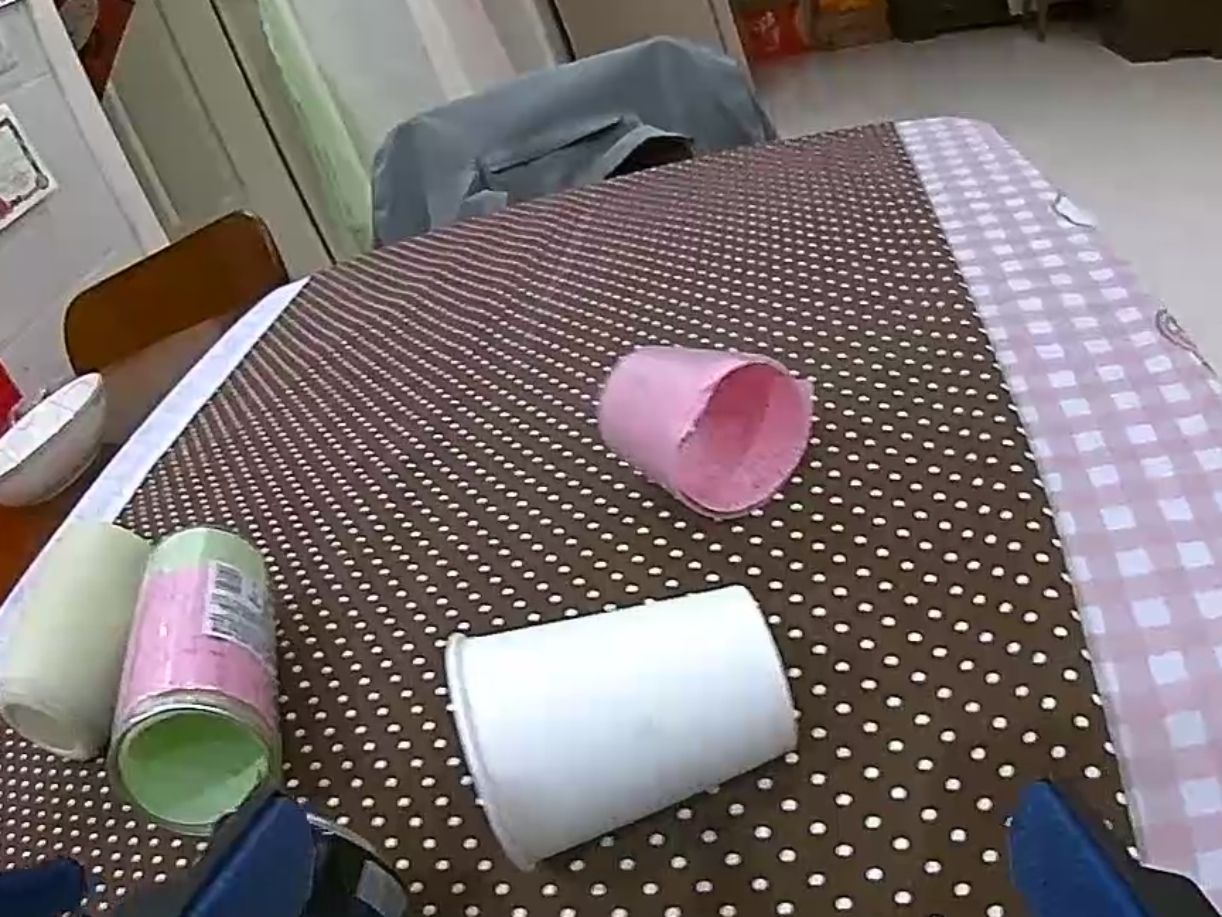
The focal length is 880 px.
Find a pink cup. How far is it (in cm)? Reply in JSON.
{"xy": [707, 428], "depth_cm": 33.9}
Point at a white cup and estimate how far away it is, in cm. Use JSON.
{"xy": [623, 718], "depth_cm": 22.8}
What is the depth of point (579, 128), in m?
0.954
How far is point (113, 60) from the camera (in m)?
1.827
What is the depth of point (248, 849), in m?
0.092
